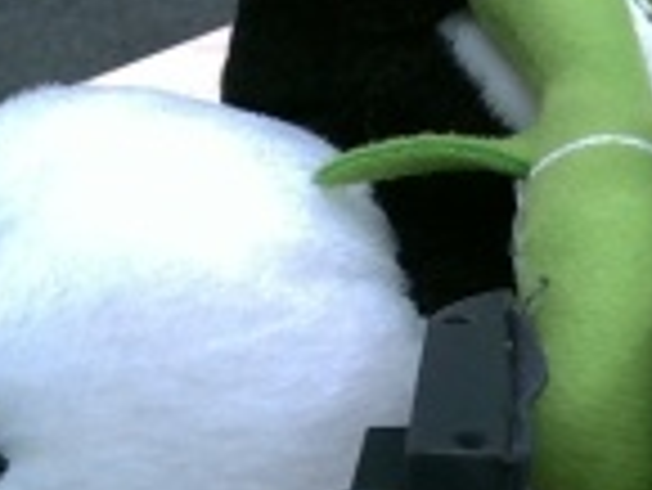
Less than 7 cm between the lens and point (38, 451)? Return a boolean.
false
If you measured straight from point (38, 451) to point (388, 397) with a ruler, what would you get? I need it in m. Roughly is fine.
~0.04 m
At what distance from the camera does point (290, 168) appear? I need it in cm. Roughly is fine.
~13 cm
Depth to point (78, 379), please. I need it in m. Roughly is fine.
~0.11 m
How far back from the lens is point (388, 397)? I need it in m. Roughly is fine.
~0.10 m
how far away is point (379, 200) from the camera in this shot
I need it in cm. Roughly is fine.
~13 cm
